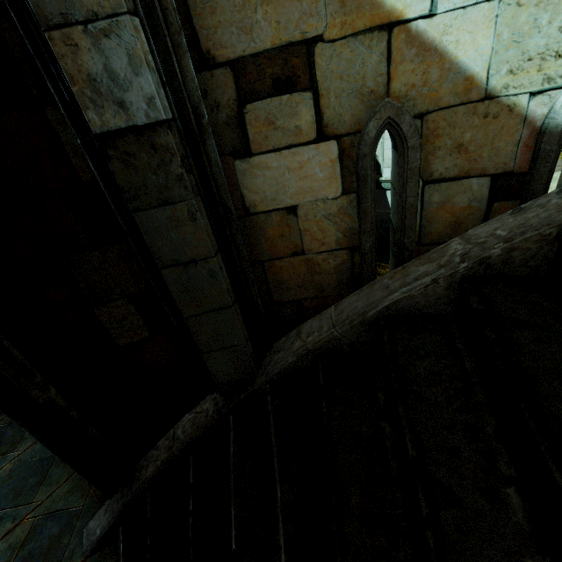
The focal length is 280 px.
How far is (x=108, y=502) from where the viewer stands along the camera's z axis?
270 cm

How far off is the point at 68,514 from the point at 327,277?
3.57 metres

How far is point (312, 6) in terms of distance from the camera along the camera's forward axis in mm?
1382

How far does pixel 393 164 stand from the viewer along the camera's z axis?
191 centimetres

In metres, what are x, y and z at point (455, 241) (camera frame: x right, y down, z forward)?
(1.06, -0.24, 1.70)

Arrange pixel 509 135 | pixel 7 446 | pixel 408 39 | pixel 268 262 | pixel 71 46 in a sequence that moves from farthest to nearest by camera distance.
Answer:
pixel 7 446 → pixel 268 262 → pixel 509 135 → pixel 408 39 → pixel 71 46

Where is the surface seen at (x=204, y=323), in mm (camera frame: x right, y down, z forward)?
(-522, 290, 1910)

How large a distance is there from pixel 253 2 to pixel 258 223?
114 cm

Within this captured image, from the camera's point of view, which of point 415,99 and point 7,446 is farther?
point 7,446

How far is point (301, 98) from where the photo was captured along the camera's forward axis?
1589mm

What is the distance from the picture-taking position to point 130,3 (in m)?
1.11

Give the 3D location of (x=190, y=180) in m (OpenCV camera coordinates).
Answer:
(-0.47, -0.52, 1.45)

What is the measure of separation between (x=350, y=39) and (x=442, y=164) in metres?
0.85

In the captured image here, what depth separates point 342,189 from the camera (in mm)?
1855

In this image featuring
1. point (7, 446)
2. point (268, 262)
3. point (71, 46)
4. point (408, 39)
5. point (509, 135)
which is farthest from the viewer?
point (7, 446)

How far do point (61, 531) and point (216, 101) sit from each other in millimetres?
4079

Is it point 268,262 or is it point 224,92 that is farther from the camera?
point 268,262

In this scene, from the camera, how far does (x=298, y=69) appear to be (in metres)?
1.52

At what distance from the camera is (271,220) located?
198 cm

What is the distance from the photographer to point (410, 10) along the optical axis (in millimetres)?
1356

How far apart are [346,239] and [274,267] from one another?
1.91 ft

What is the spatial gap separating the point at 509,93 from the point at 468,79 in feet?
0.72

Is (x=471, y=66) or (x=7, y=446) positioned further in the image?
(x=7, y=446)
